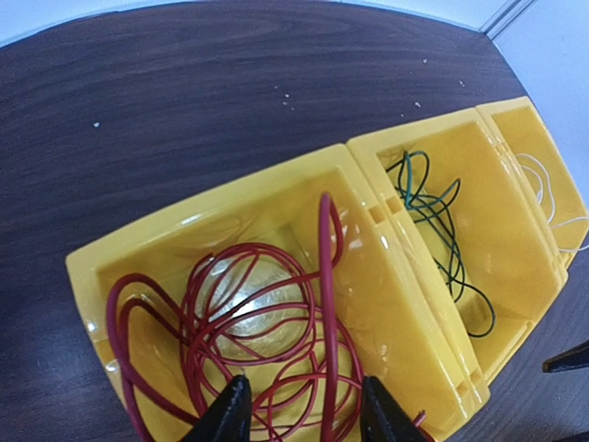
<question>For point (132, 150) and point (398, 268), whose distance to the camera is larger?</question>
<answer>Point (132, 150).</answer>
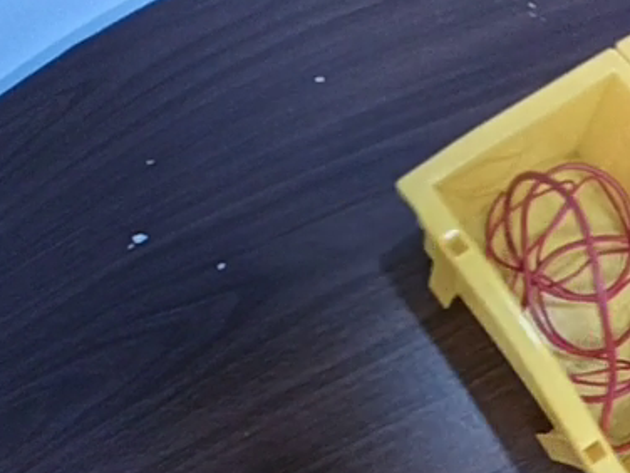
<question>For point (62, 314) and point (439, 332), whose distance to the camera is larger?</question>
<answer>Point (62, 314).</answer>
